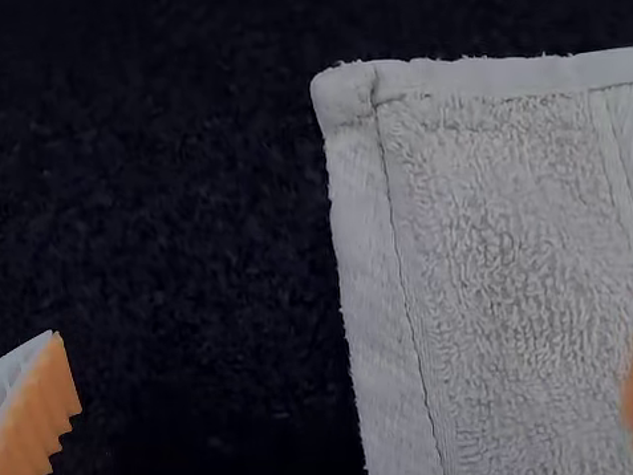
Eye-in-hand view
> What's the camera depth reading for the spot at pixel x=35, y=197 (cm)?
About 14.8 cm.
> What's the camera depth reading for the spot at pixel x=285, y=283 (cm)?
About 14.1 cm.
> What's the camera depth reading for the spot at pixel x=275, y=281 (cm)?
About 14.1 cm.
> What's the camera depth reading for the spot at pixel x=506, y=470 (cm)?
About 12.9 cm.
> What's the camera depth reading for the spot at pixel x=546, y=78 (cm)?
About 14.9 cm.
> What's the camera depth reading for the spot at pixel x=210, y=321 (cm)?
About 14.0 cm.
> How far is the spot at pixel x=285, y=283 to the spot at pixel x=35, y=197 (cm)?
Close to 5.9 cm.
